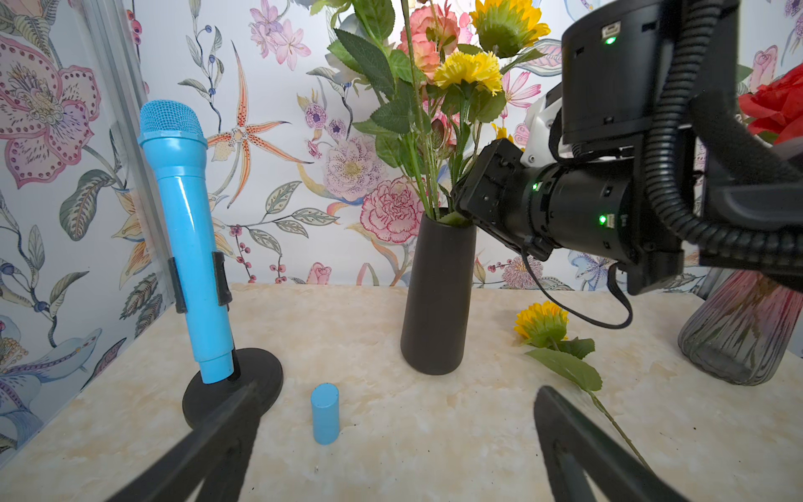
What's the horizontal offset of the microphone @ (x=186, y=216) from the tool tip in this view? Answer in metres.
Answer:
0.18 metres to the left.
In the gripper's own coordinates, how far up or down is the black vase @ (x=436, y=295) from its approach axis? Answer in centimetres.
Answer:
13 centimetres down.
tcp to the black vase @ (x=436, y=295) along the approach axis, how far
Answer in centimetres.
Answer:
Around 23 centimetres.
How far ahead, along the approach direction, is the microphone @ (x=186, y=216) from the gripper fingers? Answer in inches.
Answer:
Around 7 inches.
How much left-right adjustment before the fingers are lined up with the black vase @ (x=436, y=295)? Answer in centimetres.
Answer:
5 centimetres to the right.
